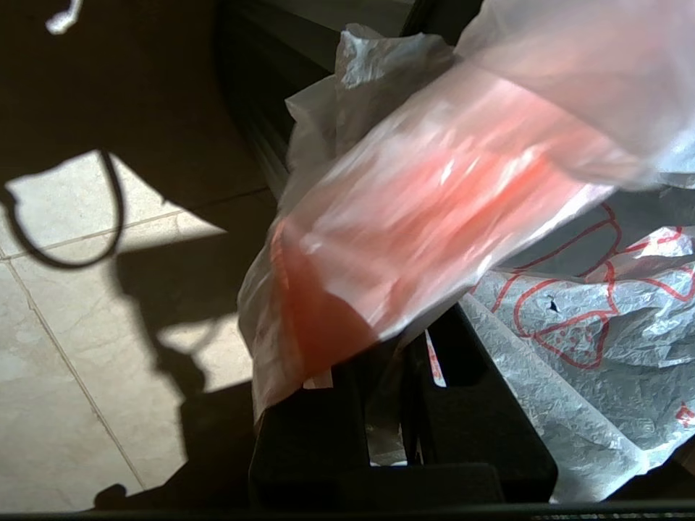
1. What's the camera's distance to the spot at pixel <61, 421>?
15.8 inches.
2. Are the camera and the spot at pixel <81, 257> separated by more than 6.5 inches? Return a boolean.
True
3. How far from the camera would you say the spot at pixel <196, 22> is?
11.6 inches.
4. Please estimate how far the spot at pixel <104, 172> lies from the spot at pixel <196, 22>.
4.5 inches.
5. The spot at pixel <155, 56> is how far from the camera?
11.6 inches.
